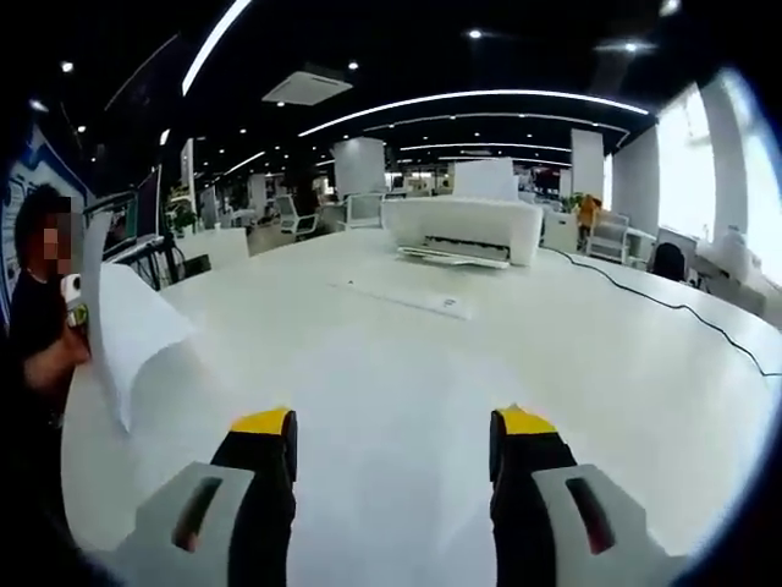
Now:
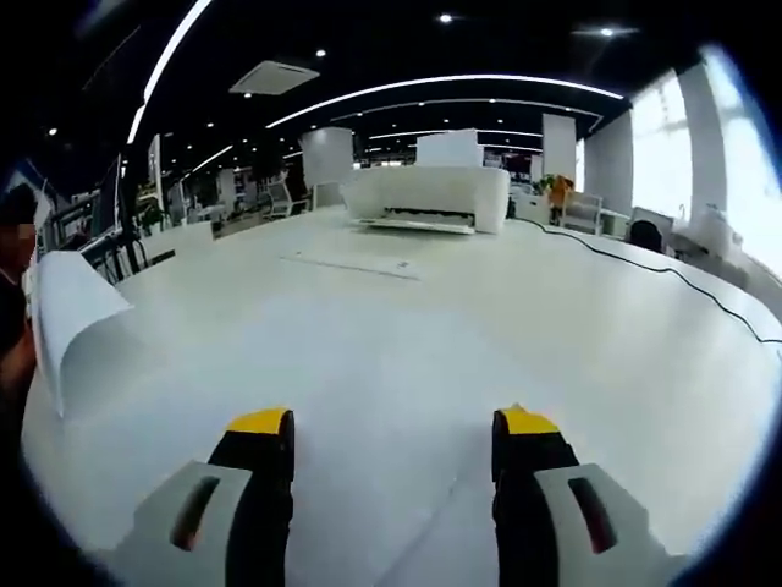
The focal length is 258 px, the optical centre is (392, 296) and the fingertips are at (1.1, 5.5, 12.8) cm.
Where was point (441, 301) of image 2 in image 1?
[482, 341]
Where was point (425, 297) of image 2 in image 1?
[469, 337]
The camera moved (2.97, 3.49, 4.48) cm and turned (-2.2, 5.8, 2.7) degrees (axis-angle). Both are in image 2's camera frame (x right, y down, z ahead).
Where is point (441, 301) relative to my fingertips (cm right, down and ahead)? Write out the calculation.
In image 1: (482, 341)
Lens distortion: too large to triangulate
Depth ≈ 25.4 cm
Right of the camera = (x - centre x) · depth / focal length = (441 - 392) · 25.4 / 258 = 4.8 cm
Down from the camera = (y - centre y) · depth / focal length = (301 - 296) · 25.4 / 258 = 0.5 cm
Offset = (right, down, depth) - fingertips = (4.8, 0.5, 25.4) - (1.1, 5.5, 12.8) = (3.7, -5.0, 12.6) cm
Between the fingers? no
